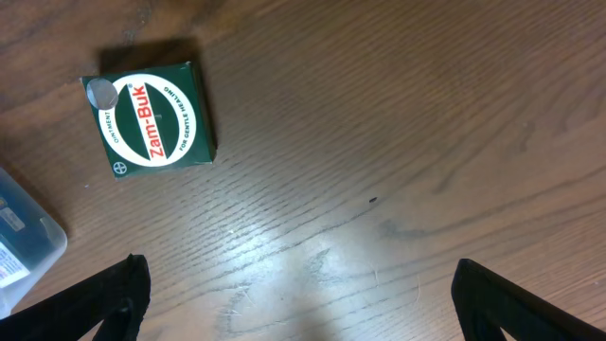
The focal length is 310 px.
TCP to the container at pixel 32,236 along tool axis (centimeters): 9.3
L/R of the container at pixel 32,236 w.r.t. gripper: left
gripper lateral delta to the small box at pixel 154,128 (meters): 0.087 left
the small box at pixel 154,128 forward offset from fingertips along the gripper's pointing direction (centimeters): 10.4
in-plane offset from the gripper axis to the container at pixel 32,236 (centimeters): 17.9 left and 5.4 down
